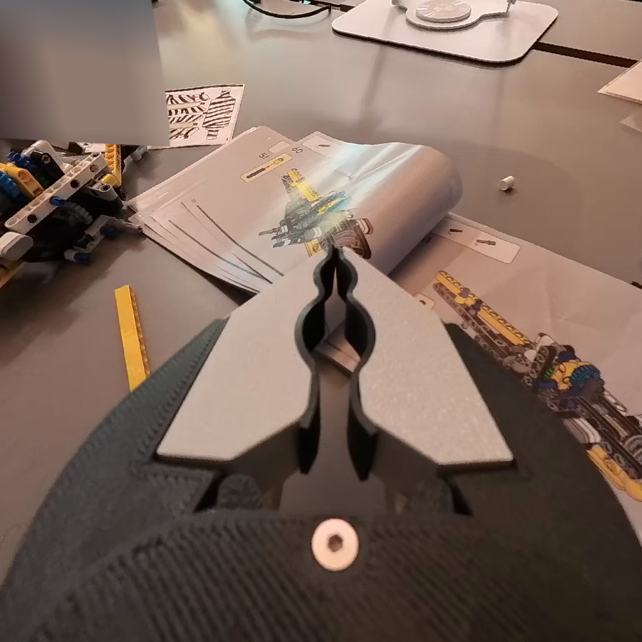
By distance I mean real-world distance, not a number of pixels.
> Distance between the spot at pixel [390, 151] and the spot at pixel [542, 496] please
221 mm
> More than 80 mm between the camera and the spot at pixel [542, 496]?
No
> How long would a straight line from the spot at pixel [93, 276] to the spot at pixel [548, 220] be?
288 mm
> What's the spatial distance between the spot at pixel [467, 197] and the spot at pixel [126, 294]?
224 mm
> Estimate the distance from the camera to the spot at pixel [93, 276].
242 mm
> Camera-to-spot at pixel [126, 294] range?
224 mm
